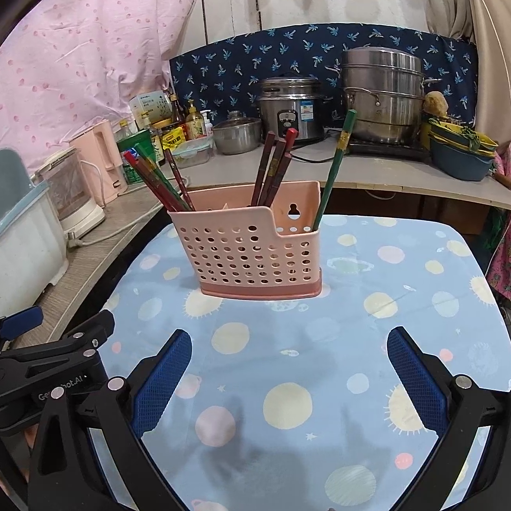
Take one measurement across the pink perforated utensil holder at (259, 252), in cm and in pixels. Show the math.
Actual span ≈ 15.8 cm
Edge pixels: (243, 185), (248, 299)
Span in pixels = √((248 - 243)² + (299 - 185)²) = 114 px
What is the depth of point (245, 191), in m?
0.304
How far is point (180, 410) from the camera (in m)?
0.222
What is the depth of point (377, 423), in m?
0.198
